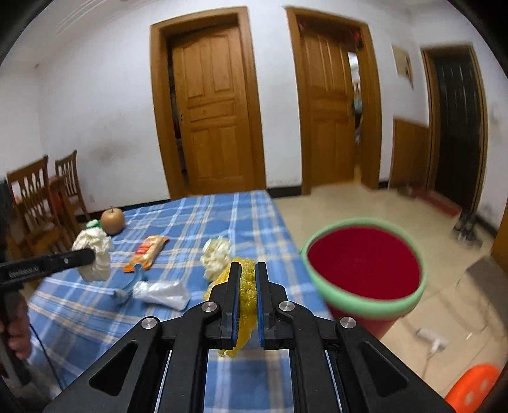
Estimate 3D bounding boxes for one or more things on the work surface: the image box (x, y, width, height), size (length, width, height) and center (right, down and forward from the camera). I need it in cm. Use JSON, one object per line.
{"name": "clear plastic wrapper", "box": [132, 281, 58, 30], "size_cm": [7.6, 1.9, 3.0], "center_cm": [-11.5, 11.1, 20.6]}

